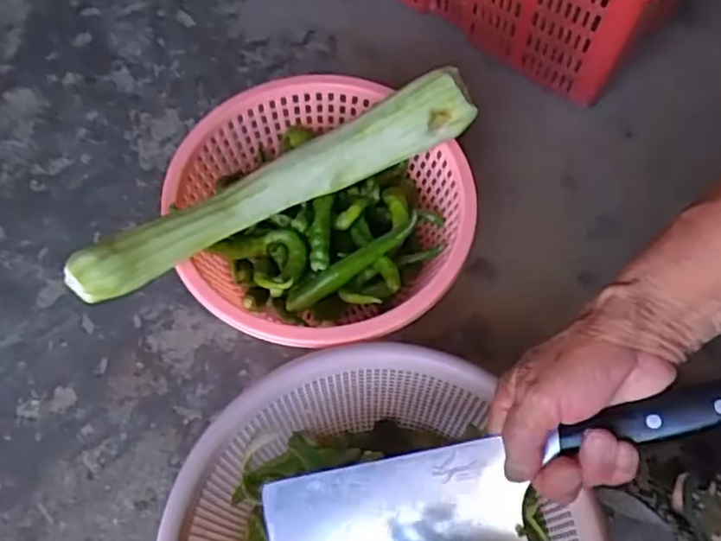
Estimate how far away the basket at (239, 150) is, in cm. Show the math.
Opposite edges: (159, 207), (477, 207)
Physical span ≈ 27.0 cm
Span in pixels = 477 - 159 = 318 px
Focal length ≈ 670 px
Depth = focal length · physical span / span in pixels = 670 · 27.0 / 318 = 56.9 cm
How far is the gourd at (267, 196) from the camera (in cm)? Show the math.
Opposite edges: (71, 291), (467, 93)
Physical span ≈ 33.1 cm
Span in pixels = √((467 - 71)² + (291 - 93)²) = 443 px
Depth = focal length · physical span / span in pixels = 670 · 33.1 / 443 = 50.1 cm
